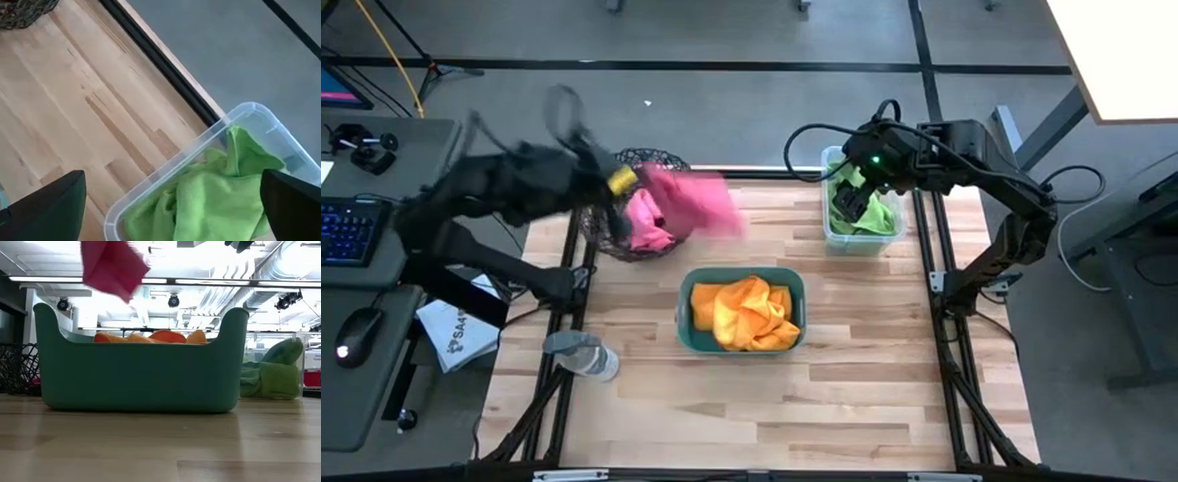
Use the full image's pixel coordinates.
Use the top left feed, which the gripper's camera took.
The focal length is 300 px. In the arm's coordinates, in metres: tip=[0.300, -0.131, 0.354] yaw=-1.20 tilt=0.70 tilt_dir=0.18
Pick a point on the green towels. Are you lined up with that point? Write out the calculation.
Green towels: at (207, 214)
Where the gripper would land if it went straight down: (126, 216)
Error right in the picture ≈ 0.111 m
Error up in the picture ≈ 0.007 m
Picture right, in the arm's axes = (cos(yaw), sin(yaw)) = (cos(-1.20), sin(-1.20)) = (0.362, -0.932)
Picture up, in the arm's axes = (-sin(yaw), cos(yaw)) = (0.932, 0.362)
Move = error right · picture right + error up · picture up = 0.111 · (0.362, -0.932) + 0.007 · (0.932, 0.362) = (0.047, -0.101) m
Goal = tip + move = (0.300, -0.131) + (0.047, -0.101) = (0.347, -0.232) m
Length of the move = √(0.047² + (-0.101)²) = 0.111 m
Lined up (within 0.02 m)? 0.111 ≥ 0.02, so no
